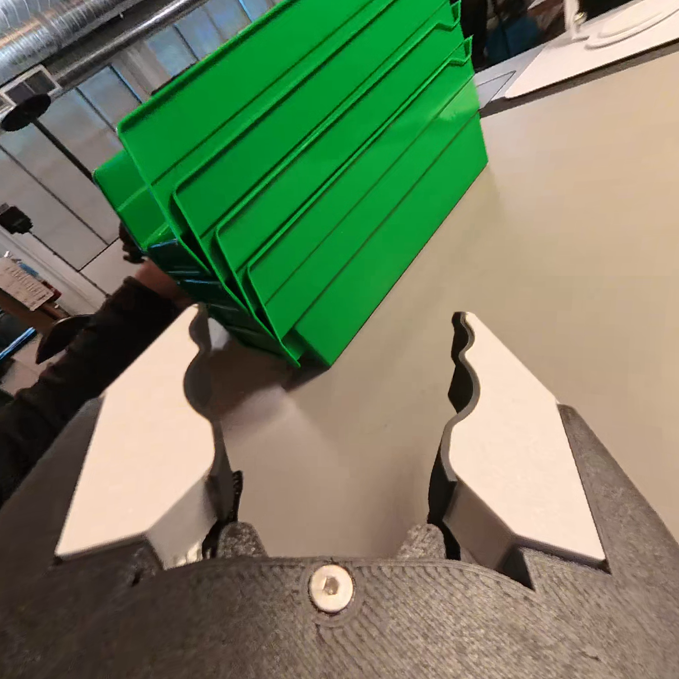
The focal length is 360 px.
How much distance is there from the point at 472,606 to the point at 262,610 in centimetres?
2.8

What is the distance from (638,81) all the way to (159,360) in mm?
432

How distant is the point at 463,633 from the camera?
0.047 m

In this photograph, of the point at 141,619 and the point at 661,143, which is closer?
the point at 141,619

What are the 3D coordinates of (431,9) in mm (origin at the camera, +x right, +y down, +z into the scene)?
(67, -242, 267)

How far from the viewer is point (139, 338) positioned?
0.399 m

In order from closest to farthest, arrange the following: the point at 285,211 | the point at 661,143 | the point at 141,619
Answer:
the point at 141,619
the point at 285,211
the point at 661,143

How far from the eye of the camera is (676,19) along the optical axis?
0.341 meters

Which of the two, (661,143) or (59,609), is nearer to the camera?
(59,609)

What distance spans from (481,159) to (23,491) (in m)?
0.395

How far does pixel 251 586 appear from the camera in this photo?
0.050m

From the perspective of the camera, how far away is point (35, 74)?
4.864 metres

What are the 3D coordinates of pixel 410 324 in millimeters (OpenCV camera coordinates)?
(49, -11, 256)

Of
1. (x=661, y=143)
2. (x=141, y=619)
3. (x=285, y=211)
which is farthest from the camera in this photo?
(x=661, y=143)

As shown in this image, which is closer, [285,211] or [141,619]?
[141,619]

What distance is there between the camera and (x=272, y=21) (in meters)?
0.198

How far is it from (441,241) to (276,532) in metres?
0.248

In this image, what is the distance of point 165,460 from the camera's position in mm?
71

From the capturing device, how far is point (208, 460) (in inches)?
2.82

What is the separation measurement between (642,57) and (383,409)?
16.07 inches

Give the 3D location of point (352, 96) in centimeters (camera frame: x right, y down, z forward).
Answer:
(0.8, -15.6, 23.4)

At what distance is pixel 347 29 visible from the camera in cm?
22.7

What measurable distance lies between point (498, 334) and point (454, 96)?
8.54 inches
